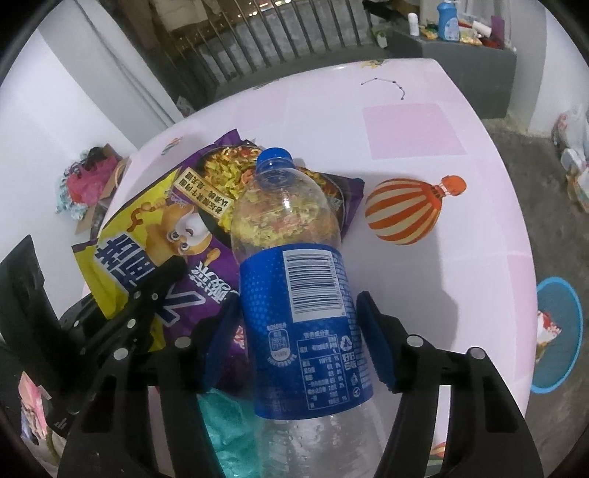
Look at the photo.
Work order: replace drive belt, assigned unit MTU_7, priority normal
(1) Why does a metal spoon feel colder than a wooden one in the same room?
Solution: Metal conducts heat away from your hand faster than wood does.
(2) If I drew a straight line from the Pepsi bottle located at (x=295, y=294) to the pink table located at (x=460, y=228), how long would it be, in inches?
Solution: 4.4 in.
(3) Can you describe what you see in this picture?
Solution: A black gripper is around a clear plastic bottle with a blue cap and blue label, above a pale pink table with a purple and yellow snack packet on it.
(4) Can you see whether the Pepsi bottle located at (x=295, y=294) or the pink table located at (x=460, y=228) is farther from the camera?
Solution: The pink table.
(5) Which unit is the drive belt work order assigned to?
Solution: MTU_7
(6) depth of the spot at (x=296, y=181)
Use inches.
Solution: 4.9 in.
(7) How far into the scene is the spot at (x=266, y=270), counting from the camera, in inches?
Solution: 3.9 in.
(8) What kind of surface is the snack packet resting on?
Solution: A pale pink table with printed decorations
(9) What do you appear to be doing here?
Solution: Grasping a plastic bottle
